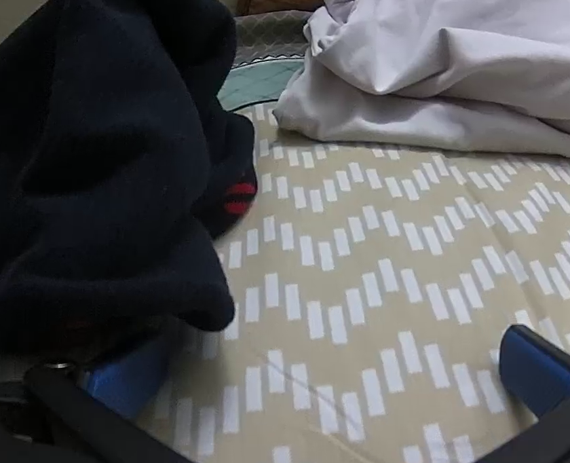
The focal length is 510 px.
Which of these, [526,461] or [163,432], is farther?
[163,432]

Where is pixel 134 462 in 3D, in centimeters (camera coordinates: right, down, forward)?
(-2.1, 3.2, 6.3)

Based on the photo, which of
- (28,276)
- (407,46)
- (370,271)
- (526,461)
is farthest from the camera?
(407,46)

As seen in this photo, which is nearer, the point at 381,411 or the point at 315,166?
the point at 381,411

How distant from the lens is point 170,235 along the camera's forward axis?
0.133m

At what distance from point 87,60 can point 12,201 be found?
0.044m

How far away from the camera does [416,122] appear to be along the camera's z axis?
22.5 centimetres

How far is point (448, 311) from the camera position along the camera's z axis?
151mm

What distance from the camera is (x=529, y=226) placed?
176 mm

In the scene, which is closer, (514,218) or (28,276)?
(28,276)

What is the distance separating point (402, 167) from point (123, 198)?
5.15 inches

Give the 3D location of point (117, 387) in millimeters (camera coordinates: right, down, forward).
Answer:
(-37, 34, 104)

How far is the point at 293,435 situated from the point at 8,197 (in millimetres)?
104

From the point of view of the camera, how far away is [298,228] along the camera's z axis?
0.190 meters

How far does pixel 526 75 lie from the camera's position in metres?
0.205

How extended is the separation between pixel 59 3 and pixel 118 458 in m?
0.135

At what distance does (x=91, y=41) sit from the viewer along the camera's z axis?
130mm

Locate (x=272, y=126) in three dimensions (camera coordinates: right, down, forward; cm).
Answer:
(-0.7, -5.3, 25.6)

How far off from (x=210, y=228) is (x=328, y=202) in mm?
48

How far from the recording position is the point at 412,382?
0.133 metres

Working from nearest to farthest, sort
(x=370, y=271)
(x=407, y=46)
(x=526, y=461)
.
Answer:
1. (x=526, y=461)
2. (x=370, y=271)
3. (x=407, y=46)

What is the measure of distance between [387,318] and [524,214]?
0.251 ft

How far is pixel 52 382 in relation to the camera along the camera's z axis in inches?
3.29
